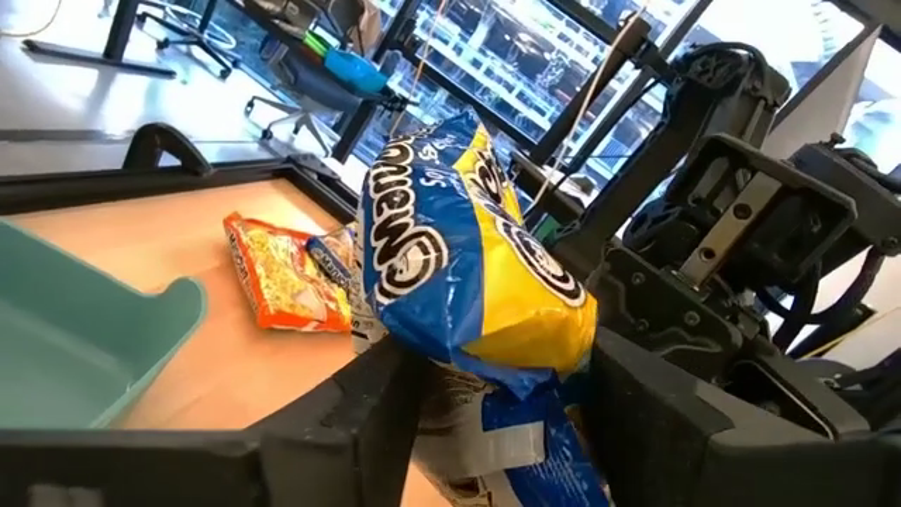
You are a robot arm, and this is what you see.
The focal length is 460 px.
**which direction does the teal tray at column 92, row 335 need to be dragged to reach the packet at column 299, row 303, right or left?
[A] left
[B] right**
B

**Would advancing the gripper 200 millimetres along its pointing direction carry the fingertips beyond the point level with the packet?
[A] Yes
[B] No**
B

**In the direction the gripper is pointing, would moving 60 millimetres leave the fingertips short of the teal tray at column 92, row 335?
[A] Yes
[B] No**
A

